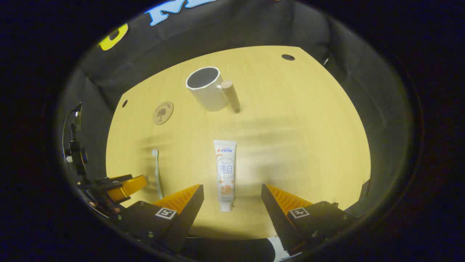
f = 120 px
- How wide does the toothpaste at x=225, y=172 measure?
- 3.7cm
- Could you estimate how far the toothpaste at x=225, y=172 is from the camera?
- 21.6cm
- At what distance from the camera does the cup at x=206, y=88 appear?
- 21.4cm
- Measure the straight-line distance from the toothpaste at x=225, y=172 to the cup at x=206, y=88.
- 19.2cm
